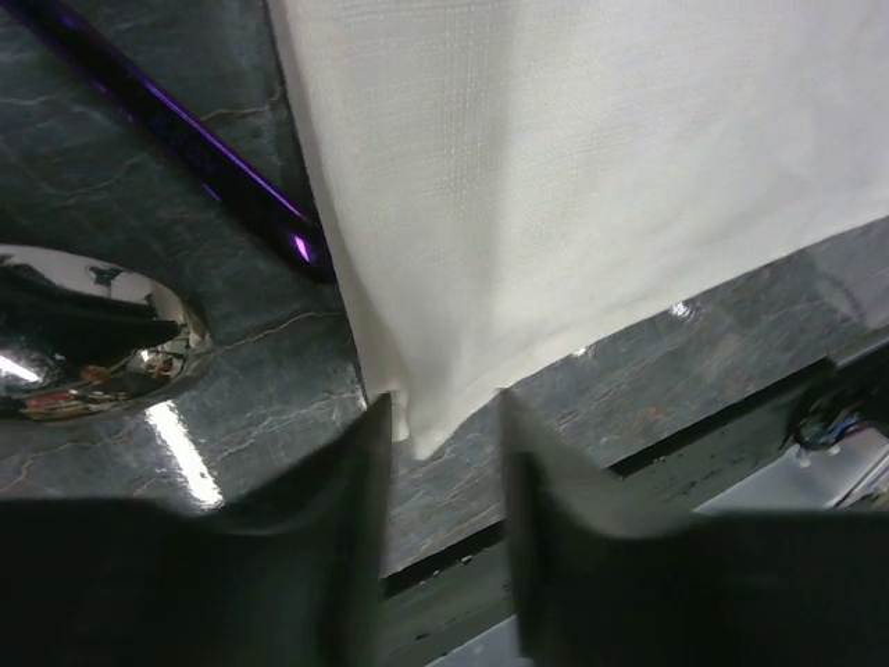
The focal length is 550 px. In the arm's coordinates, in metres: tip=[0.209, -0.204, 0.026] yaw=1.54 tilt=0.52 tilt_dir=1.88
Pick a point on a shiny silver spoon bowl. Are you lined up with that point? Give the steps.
Shiny silver spoon bowl: at (100, 341)
Where the gripper would land: (421, 369)
Error right in the picture ≈ -0.068 m
Error up in the picture ≈ 0.044 m
Picture right, in the arm's axes = (cos(yaw), sin(yaw)) = (cos(1.54), sin(1.54)) = (0.031, 1.000)
Picture up, in the arm's axes = (-sin(yaw), cos(yaw)) = (-1.000, 0.031)
Move = error right × picture right + error up × picture up = -0.068 × (0.031, 1.000) + 0.044 × (-1.000, 0.031) = (-0.046, -0.067) m
Goal = tip + move = (0.209, -0.204) + (-0.046, -0.067) = (0.163, -0.271) m
Distance to move = √((-0.046)² + (-0.067)²) = 0.081 m
Lined up (within 0.02 m)? 0.081 ≥ 0.02, so no
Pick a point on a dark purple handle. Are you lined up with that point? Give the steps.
Dark purple handle: at (264, 211)
Where the gripper would land: (421, 369)
Error right in the picture ≈ -0.033 m
Error up in the picture ≈ 0.061 m
Picture right, in the arm's axes = (cos(yaw), sin(yaw)) = (cos(1.54), sin(1.54)) = (0.031, 1.000)
Picture up, in the arm's axes = (-sin(yaw), cos(yaw)) = (-1.000, 0.031)
Move = error right × picture right + error up × picture up = -0.033 × (0.031, 1.000) + 0.061 × (-1.000, 0.031) = (-0.062, -0.031) m
Goal = tip + move = (0.209, -0.204) + (-0.062, -0.031) = (0.147, -0.235) m
Distance to move = √((-0.062)² + (-0.031)²) = 0.069 m
Lined up (within 0.02 m)? 0.069 ≥ 0.02, so no
